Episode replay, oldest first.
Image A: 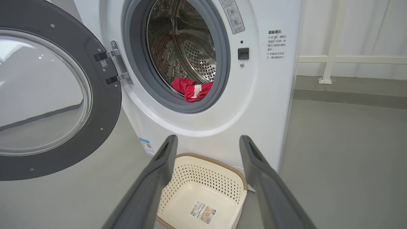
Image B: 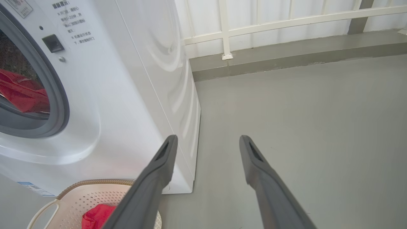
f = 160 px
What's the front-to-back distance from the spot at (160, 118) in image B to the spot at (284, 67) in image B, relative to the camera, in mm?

637 millimeters.

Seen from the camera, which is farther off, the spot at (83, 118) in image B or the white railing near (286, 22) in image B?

The white railing near (286, 22) in image B.

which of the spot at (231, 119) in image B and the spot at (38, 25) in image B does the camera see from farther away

The spot at (231, 119) in image B.

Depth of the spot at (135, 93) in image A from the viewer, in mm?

555 millimeters.

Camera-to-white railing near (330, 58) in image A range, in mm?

867 millimeters.

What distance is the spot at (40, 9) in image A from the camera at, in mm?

334 millimeters.

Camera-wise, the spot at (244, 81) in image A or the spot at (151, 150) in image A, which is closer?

The spot at (244, 81) in image A.

